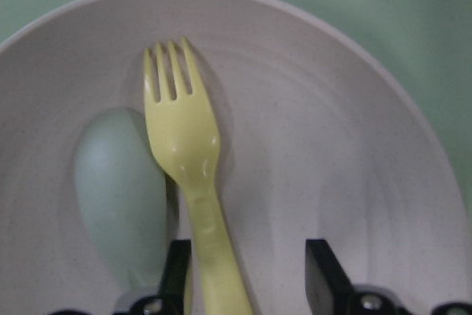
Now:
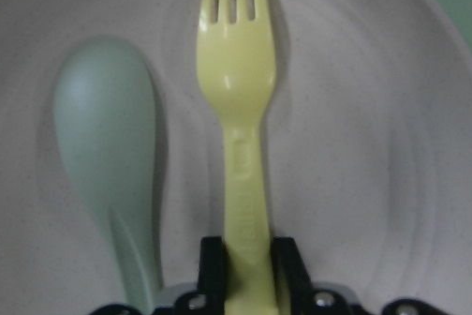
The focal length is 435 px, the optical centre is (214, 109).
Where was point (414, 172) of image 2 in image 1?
[385, 222]
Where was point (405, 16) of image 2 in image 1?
[369, 90]
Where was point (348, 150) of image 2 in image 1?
[326, 204]
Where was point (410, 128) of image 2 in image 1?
[381, 184]
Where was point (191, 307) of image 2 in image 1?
on the gripper
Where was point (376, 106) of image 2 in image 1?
[350, 164]
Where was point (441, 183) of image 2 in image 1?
[409, 234]
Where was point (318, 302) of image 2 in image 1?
on the gripper
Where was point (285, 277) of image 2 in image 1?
on the gripper
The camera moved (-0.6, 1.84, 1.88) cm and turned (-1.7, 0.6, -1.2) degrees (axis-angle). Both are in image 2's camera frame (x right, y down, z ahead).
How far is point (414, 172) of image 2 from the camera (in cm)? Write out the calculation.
In image 1: (385, 222)
Lens distortion: small
Corrected for the turn = (385, 222) rotated by (1.7, -0.6, 1.2) degrees = (376, 211)
Parallax in y = 211 - 172 = 39 px
Pixels from centre = 211 - 109 = 102 px
Depth = (focal length * move down - pixels from centre * move ahead) / parallax = (435 * 1.84 - 102 * 1.88) / 39 = (800.4 - 191.76) / 39 = 608.64 / 39 = 15.6 cm
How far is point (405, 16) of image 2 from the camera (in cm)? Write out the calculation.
In image 1: (369, 90)
Lens distortion: small
Corrected for the turn = (369, 90) rotated by (1.7, -0.6, 1.2) degrees = (365, 80)
Parallax in y = 80 - 16 = 64 px
Pixels from centre = 80 - 109 = -29 px
Depth = (focal length * move down - pixels from centre * move ahead) / parallax = (435 * 1.84 - (-29) * 1.88) / 64 = (800.4 - (-54.52)) / 64 = 854.92 / 64 = 13.4 cm
